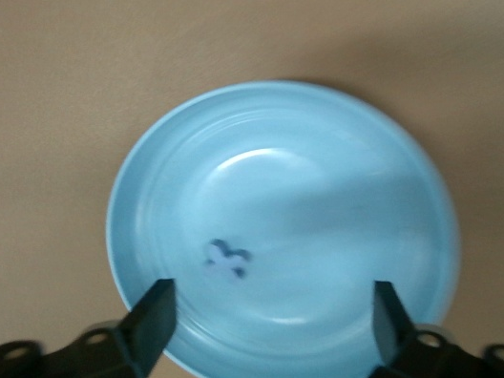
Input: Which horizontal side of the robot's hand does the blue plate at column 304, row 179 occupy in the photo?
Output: Right.
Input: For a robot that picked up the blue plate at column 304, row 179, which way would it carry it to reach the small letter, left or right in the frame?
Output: Left.
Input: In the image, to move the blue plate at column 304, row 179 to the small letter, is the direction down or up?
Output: Down.
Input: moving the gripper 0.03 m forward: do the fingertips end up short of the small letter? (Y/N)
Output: Y.
